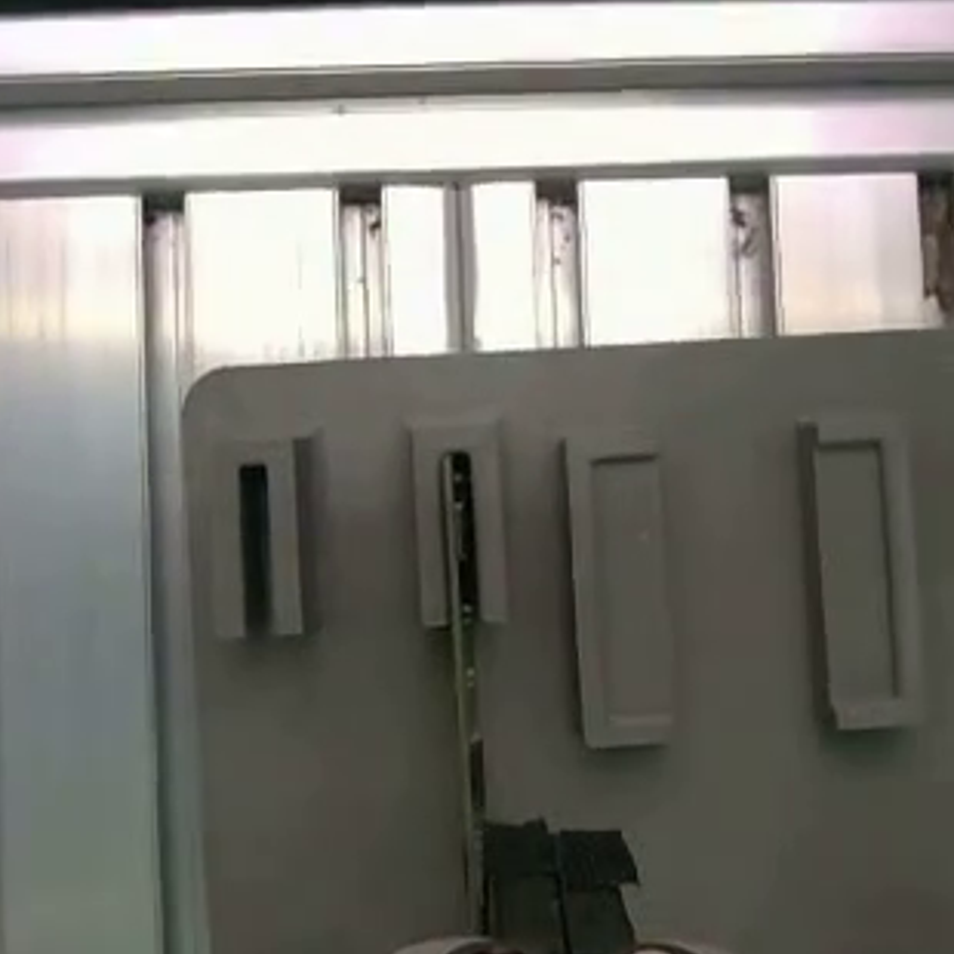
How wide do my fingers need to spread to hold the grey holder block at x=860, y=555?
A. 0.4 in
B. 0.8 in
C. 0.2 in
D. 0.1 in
B.
